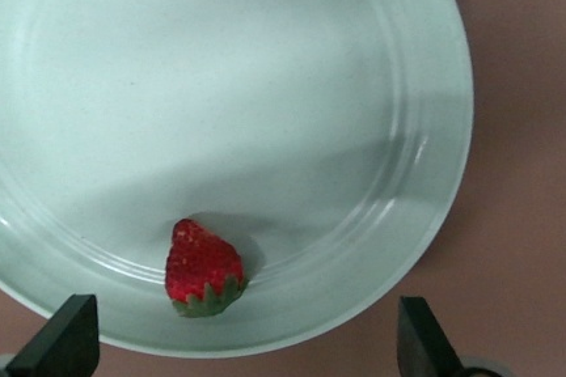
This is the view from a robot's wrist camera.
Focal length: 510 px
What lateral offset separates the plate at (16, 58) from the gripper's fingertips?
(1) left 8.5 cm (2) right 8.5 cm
1
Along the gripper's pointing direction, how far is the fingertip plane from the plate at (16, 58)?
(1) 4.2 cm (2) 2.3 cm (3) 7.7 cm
2
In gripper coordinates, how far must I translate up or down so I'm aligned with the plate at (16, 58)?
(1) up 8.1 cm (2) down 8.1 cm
1
